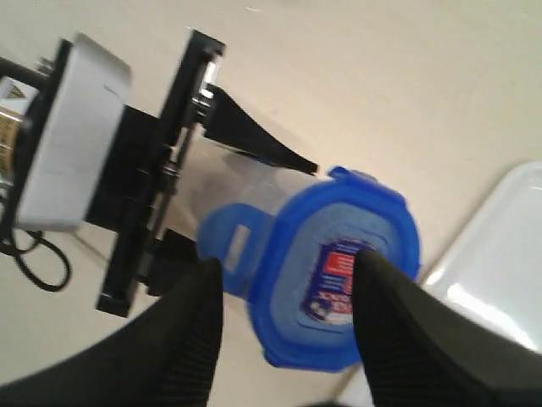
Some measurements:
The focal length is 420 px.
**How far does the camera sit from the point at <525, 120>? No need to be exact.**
32 cm

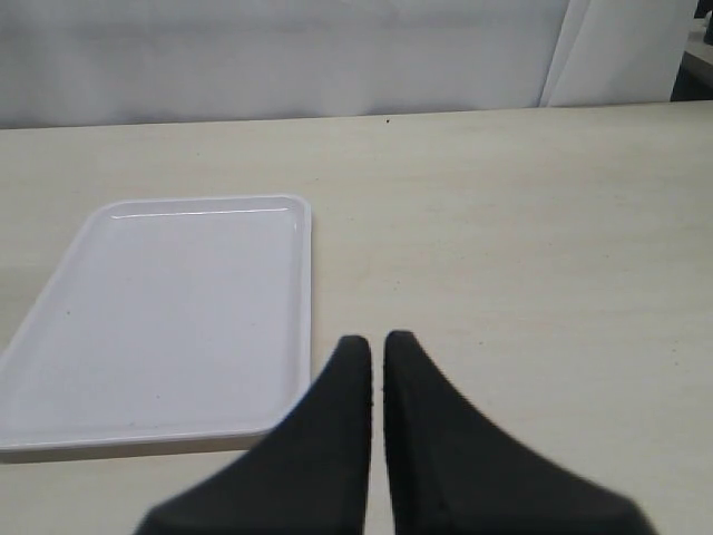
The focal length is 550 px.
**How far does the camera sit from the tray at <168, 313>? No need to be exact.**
37 cm

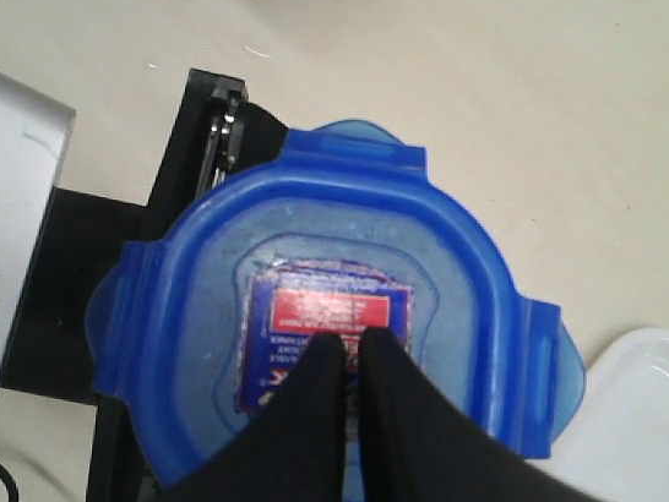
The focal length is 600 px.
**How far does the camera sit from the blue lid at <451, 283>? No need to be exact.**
13 cm

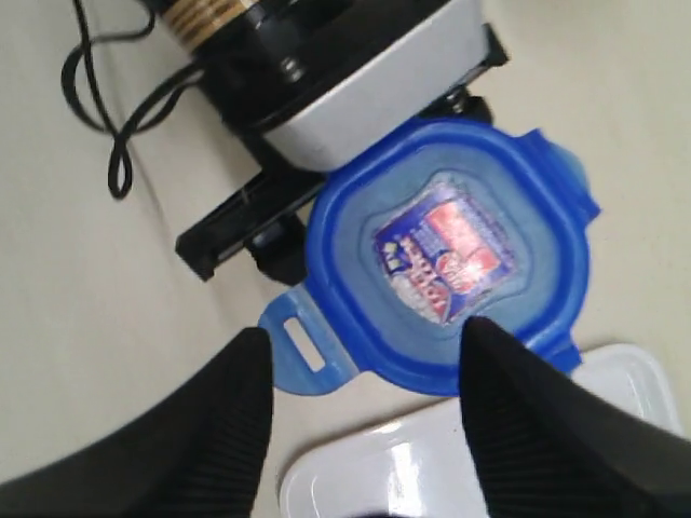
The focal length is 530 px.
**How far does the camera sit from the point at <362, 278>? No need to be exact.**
18 cm

